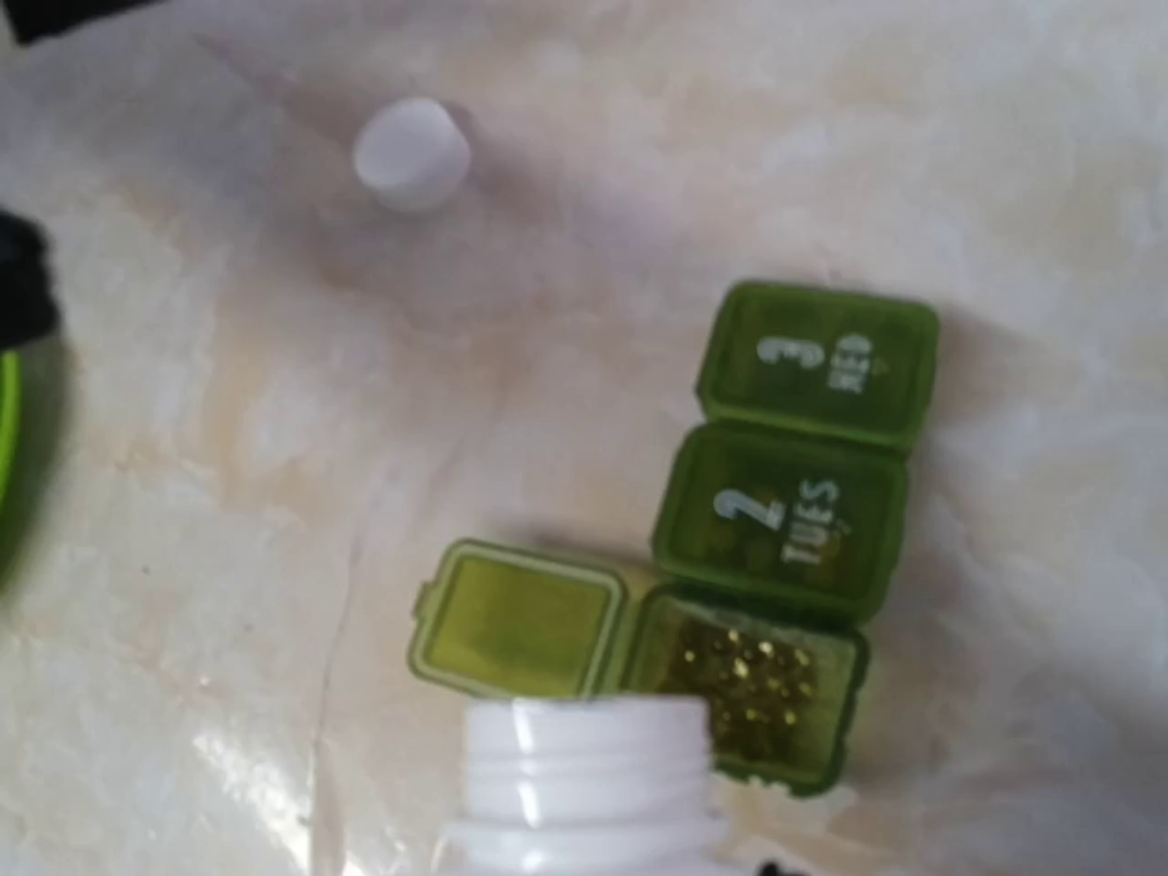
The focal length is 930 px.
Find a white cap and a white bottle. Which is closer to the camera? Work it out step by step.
White cap: at (411, 154), depth ≈ 23.0 cm
White bottle: at (594, 785), depth ≈ 8.0 cm
Comparison: 8.0 < 23.0
Answer: white bottle
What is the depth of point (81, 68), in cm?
33.6
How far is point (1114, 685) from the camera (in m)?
0.15
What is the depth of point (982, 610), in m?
0.16
